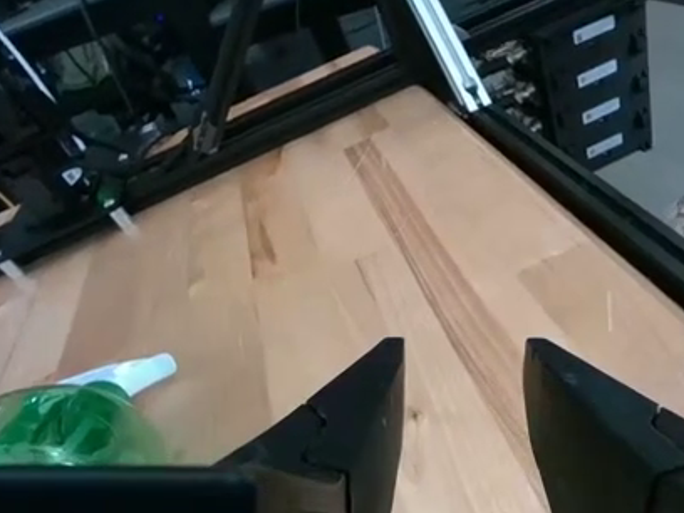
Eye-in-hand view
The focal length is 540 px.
Query: Find the distance between point column 108, row 150 and the camera. Answer in cm.
Result: 55.3 cm, roughly.
Query: Determine whether point column 424, row 71 is positioned at a distance of less than 100 cm from the camera.
Result: yes
Query: Which is closer to the camera if you compare point column 569, row 123 and point column 198, row 233?
Result: It looks like point column 198, row 233 is nearer.
Query: Point column 493, row 124 is less than 20 cm from camera, true?
Result: no
